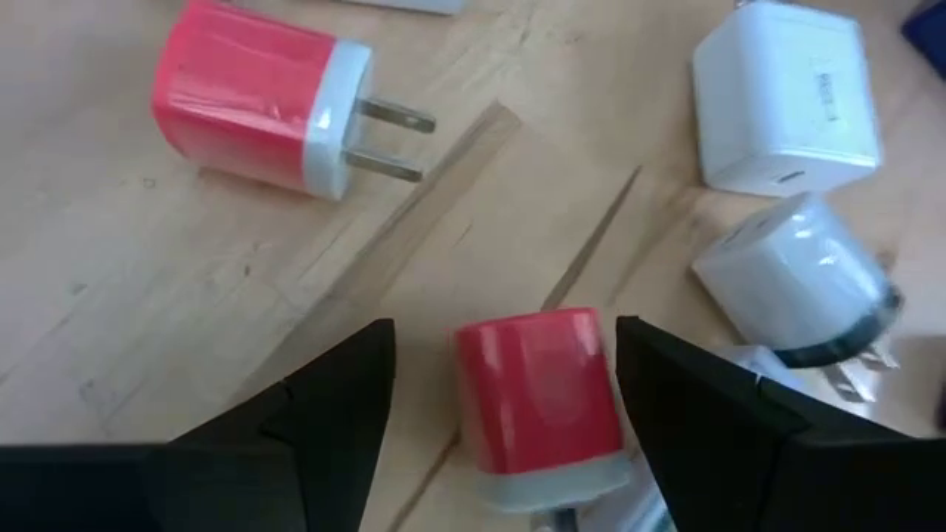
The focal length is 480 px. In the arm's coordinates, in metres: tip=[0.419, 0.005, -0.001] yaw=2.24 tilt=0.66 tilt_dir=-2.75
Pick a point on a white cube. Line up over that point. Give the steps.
White cube: pixel (788, 96)
Going straight down, the gripper lands at: (516, 345)
Offset right in the image ~ 0.067 m
Offset up in the image ~ 0.062 m
Image right, in the arm's axes = (cos(yaw), sin(yaw)) = (cos(2.24), sin(2.24)) = (-0.620, 0.784)
Image up, in the arm's axes = (-sin(yaw), cos(yaw)) = (-0.784, -0.620)
Move = offset right * image right + offset up * image up = 0.067 * (-0.620, 0.784) + 0.062 * (-0.784, -0.620) = (-0.090, 0.014) m
Target = tip + move = (0.419, 0.005) + (-0.090, 0.014) = (0.329, 0.019) m
Length of the move = sqrt((-0.090)**2 + 0.014**2) = 0.091 m
Lined up to begin with (within 0.02 m)? 0.091 >= 0.02, so no
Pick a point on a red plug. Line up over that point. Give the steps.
Red plug: pixel (540, 402)
Going straight down, the gripper lands at: (516, 345)
Offset right in the image ~ -0.002 m
Offset up in the image ~ -0.012 m
Image right, in the arm's axes = (cos(yaw), sin(yaw)) = (cos(2.24), sin(2.24)) = (-0.620, 0.784)
Image up, in the arm's axes = (-sin(yaw), cos(yaw)) = (-0.784, -0.620)
Move = offset right * image right + offset up * image up = -0.002 * (-0.620, 0.784) + (-0.012) * (-0.784, -0.620) = (0.011, 0.006) m
Target = tip + move = (0.419, 0.005) + (0.011, 0.006) = (0.430, 0.011) m
Length of the move = sqrt(0.011**2 + 0.006**2) = 0.013 m
Lined up to begin with (within 0.02 m)? 0.013 < 0.02, so yes
